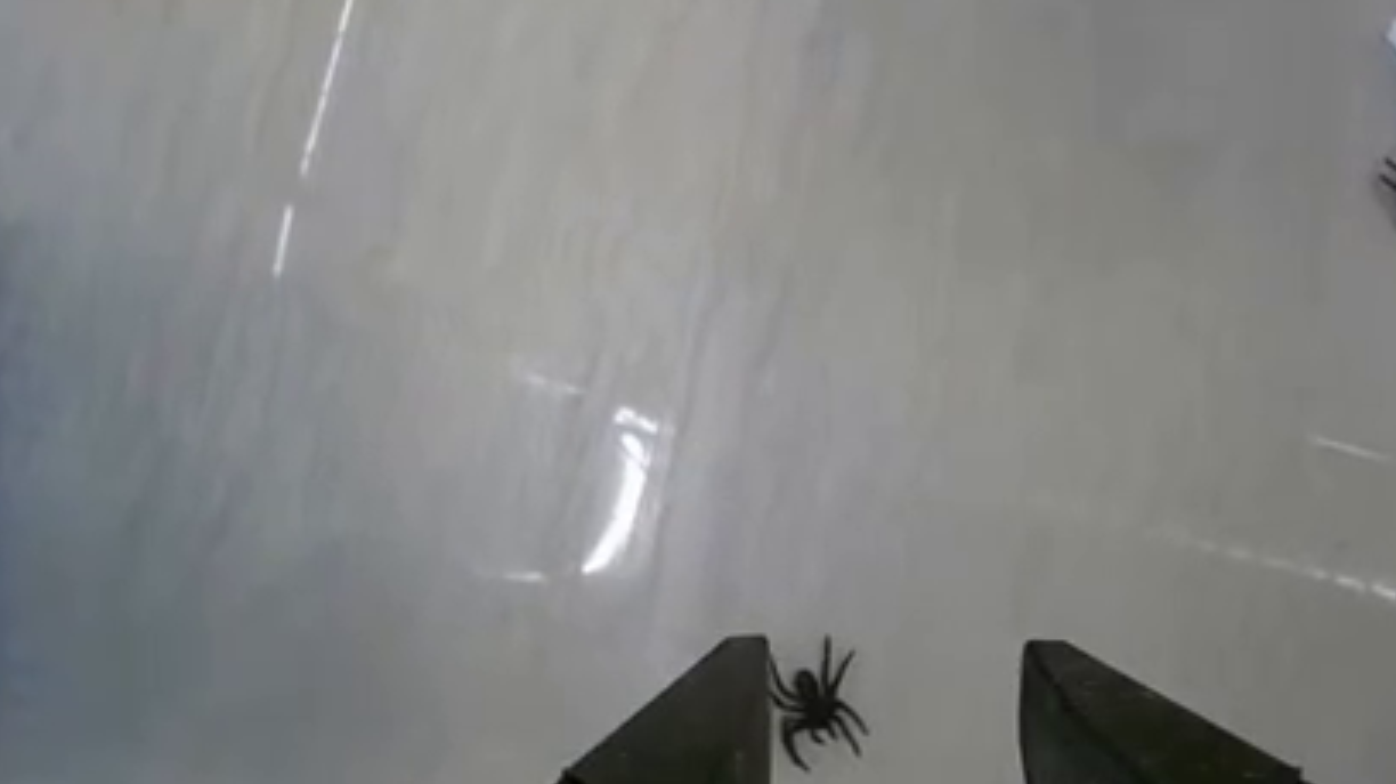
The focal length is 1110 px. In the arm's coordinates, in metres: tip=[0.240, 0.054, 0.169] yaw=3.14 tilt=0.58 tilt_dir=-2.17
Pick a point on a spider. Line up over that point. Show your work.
Spider: at (816, 700)
Where the gripper would land: (599, 652)
Error right in the picture: about 0.058 m
Error up in the picture: about -0.014 m
Picture right, in the arm's axes = (cos(yaw), sin(yaw)) = (cos(3.14), sin(3.14)) = (-1.000, 0.002)
Picture up, in the arm's axes = (-sin(yaw), cos(yaw)) = (-0.002, -1.000)
Move = error right * picture right + error up * picture up = 0.058 * (-1.000, 0.002) + (-0.014) * (-0.002, -1.000) = (-0.058, 0.014) m
Target = tip + move = (0.240, 0.054) + (-0.058, 0.014) = (0.182, 0.068) m
Distance to move = sqrt((-0.058)^2 + 0.014^2) = 0.060 m
Lined up already (within 0.02 m)? 0.060 >= 0.02, so no
